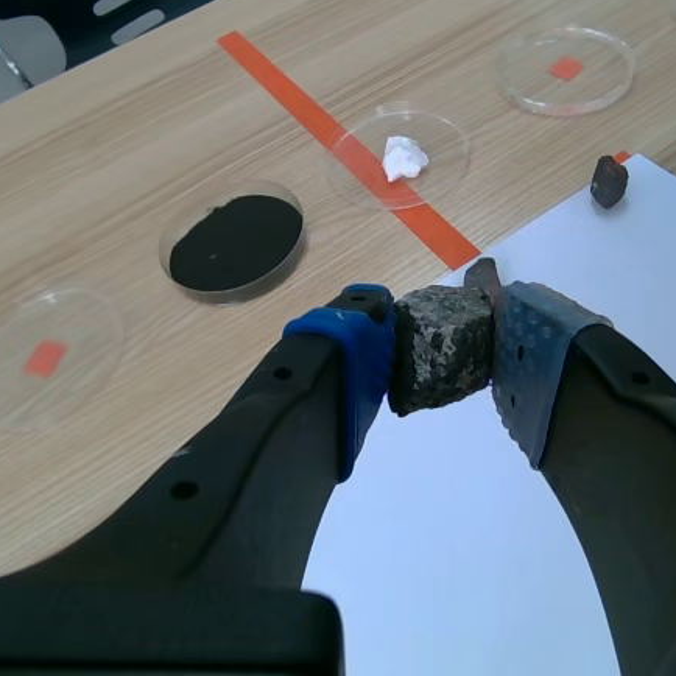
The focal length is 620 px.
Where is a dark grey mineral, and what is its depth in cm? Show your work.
Location: (438, 354)
Opposite edges: (440, 285), (440, 407)
Size in pixels = 407 − 285 = 122 px
Actual size ≈ 2.9 cm
Depth = focal length × actual size / size in pixels = 620 × 2.9 / 122 = 14.7 cm
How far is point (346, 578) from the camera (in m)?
0.253
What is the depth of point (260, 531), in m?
0.086
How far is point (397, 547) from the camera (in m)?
0.257
